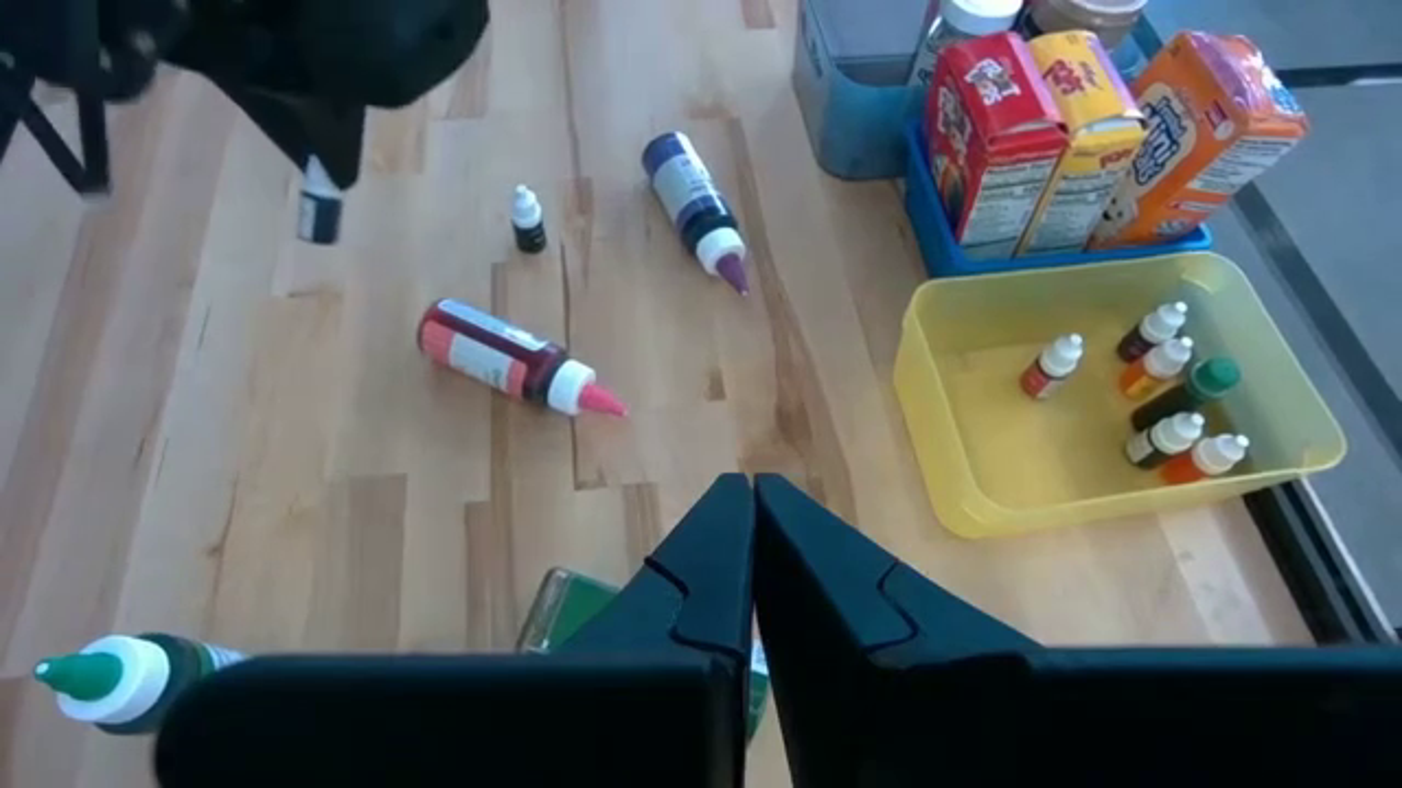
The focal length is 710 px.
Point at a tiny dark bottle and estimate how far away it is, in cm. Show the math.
Pixel: (524, 217)
Opposite edges: (522, 184), (532, 252)
Span in pixels = √((532 - 522)² + (252 - 184)²) = 69 px
Real span ≈ 4.2 cm
Distance from the camera = focal length × real span / span in pixels = 710 × 4.2 / 69 = 43.2 cm
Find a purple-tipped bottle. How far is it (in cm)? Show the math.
Pixel: (695, 206)
Opposite edges: (673, 229), (725, 201)
Span in pixels = √((725 - 673)² + (229 - 201)²) = 59 px
Real span ≈ 3.5 cm
Distance from the camera = focal length × real span / span in pixels = 710 × 3.5 / 59 = 42.1 cm
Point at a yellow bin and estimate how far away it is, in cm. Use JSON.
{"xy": [1293, 414], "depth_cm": 34.3}
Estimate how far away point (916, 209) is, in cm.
44.0
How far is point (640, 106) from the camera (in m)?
0.51
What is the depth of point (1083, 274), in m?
0.38
